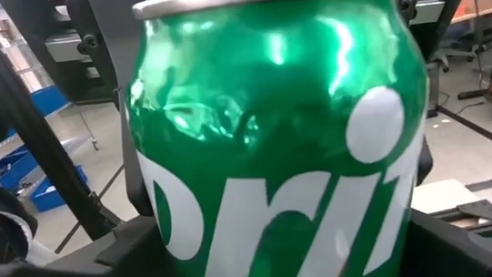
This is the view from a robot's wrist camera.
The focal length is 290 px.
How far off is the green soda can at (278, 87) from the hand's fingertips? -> 6.7cm
